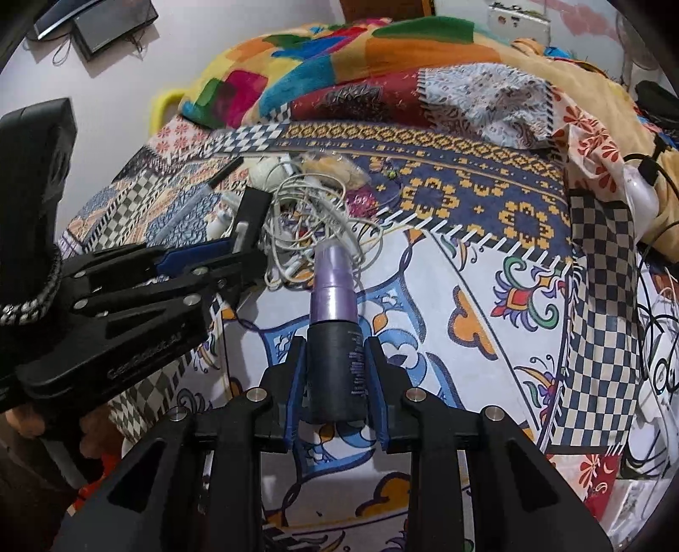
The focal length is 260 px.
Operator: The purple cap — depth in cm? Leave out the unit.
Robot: 11.7
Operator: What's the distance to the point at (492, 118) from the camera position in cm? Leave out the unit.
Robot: 20.5
